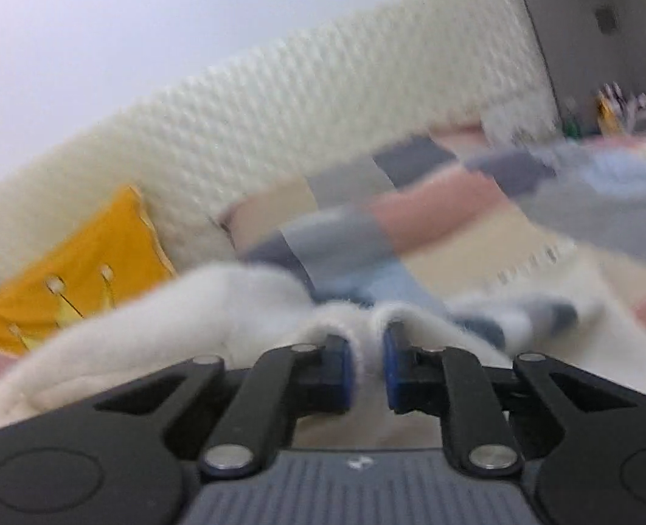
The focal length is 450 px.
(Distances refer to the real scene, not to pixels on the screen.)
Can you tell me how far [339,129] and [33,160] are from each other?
34.41 inches

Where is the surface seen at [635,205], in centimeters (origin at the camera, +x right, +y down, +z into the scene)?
(51.4, -8.4, 61.2)

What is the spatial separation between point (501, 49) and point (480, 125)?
0.244 metres

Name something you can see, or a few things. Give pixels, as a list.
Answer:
- quilt (526,317)
- sweater (210,311)

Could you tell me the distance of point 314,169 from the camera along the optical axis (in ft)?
3.748

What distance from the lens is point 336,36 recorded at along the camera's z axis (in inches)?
42.14

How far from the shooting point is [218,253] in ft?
3.796

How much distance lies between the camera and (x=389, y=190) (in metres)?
0.969

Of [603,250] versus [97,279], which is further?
[97,279]

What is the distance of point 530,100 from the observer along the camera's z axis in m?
1.158

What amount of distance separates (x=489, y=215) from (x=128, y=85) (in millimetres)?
1004

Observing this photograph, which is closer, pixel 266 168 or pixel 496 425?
pixel 496 425

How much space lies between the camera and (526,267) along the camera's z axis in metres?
0.644

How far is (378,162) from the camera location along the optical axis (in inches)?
42.29

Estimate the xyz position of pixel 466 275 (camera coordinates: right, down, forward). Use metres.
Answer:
(0.231, 0.023, 0.703)

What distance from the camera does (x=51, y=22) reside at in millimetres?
1026

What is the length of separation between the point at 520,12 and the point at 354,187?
76.5 centimetres

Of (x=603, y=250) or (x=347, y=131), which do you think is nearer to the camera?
(x=603, y=250)
